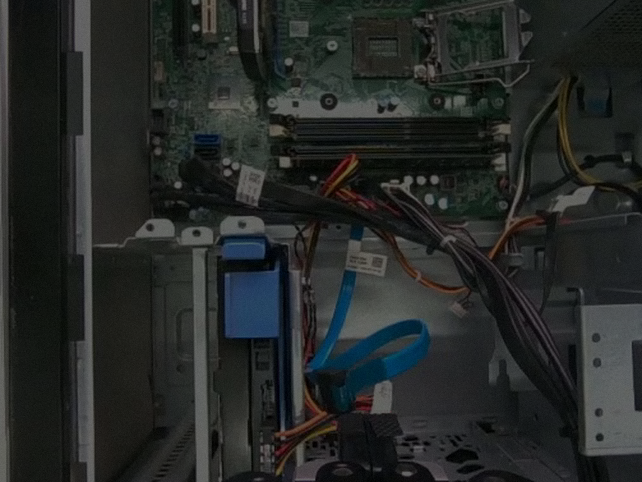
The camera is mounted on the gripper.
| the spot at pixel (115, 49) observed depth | 270 mm |
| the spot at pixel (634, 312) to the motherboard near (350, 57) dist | 240 mm |
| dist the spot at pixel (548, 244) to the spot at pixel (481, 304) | 96 mm |
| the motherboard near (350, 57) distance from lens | 349 mm |
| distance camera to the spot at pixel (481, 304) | 360 mm |
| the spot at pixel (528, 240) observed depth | 317 mm |
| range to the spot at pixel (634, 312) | 201 mm |
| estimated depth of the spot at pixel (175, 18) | 341 mm |
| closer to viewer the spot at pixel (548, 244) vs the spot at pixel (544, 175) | the spot at pixel (548, 244) |
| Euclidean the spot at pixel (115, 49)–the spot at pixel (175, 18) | 86 mm |
